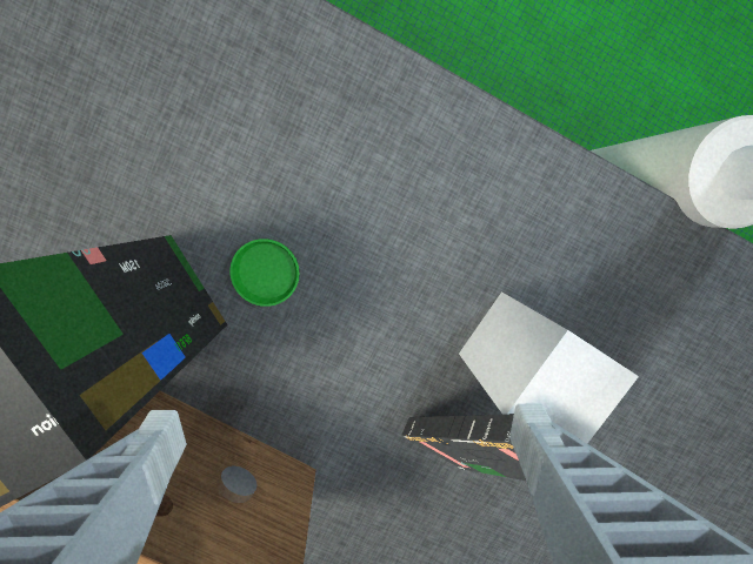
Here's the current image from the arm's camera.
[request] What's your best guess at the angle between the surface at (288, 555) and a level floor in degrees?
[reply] 90 degrees
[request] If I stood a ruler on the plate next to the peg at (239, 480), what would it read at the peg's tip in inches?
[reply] 0.3 inches
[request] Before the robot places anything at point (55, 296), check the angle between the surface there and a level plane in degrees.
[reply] 90 degrees
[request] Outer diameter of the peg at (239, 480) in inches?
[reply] 1.1 inches
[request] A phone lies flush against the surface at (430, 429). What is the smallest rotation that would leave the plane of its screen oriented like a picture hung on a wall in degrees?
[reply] 0 degrees
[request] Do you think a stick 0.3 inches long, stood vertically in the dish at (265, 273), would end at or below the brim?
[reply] Yes
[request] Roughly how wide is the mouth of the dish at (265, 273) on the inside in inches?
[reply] 2.0 inches
